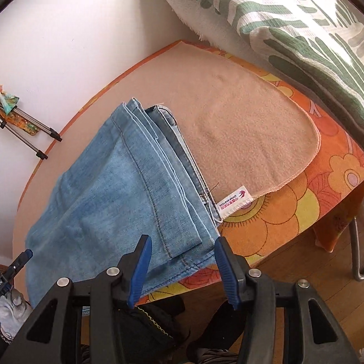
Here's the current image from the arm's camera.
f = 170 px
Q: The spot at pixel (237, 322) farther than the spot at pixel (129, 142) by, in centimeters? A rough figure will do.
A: 13 centimetres
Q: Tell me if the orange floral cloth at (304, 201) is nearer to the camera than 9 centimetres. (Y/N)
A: N
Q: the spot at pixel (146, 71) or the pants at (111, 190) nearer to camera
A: the pants at (111, 190)
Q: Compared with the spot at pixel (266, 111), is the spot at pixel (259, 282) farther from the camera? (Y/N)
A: N
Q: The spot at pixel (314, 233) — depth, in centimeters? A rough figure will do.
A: 37 centimetres
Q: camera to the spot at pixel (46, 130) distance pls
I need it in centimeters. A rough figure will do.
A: 44 centimetres
